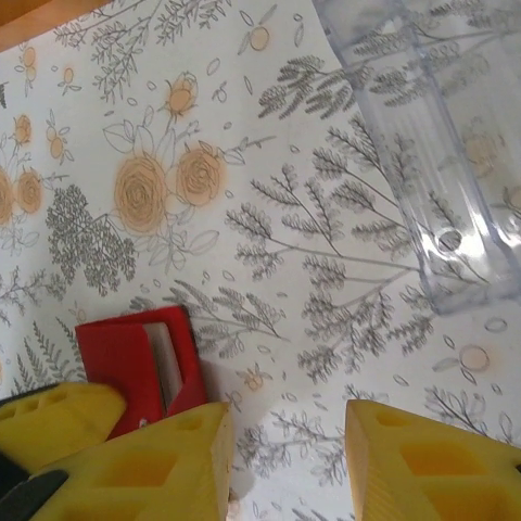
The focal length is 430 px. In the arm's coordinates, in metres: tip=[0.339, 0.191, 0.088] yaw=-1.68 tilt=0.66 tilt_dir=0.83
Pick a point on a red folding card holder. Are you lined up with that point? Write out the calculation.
Red folding card holder: pixel (113, 344)
Spot straight below the gripper: (396, 342)
Offset right in the image ≈ -0.141 m
Offset up in the image ≈ -0.014 m
Image right, in the arm's axes = (cos(yaw), sin(yaw)) = (cos(-1.68), sin(-1.68)) = (-0.109, -0.994)
Image up, in the arm's axes = (-sin(yaw), cos(yaw)) = (0.994, -0.109)
Move = offset right × image right + offset up × image up = -0.141 × (-0.109, -0.994) + (-0.014) × (0.994, -0.109) = (0.001, 0.142) m
Goal = tip + move = (0.339, 0.191) + (0.001, 0.142) = (0.340, 0.333) m
Distance to move = √(0.001² + 0.142²) = 0.142 m
Lined up (within 0.02 m)? 0.142 ≥ 0.02, so no
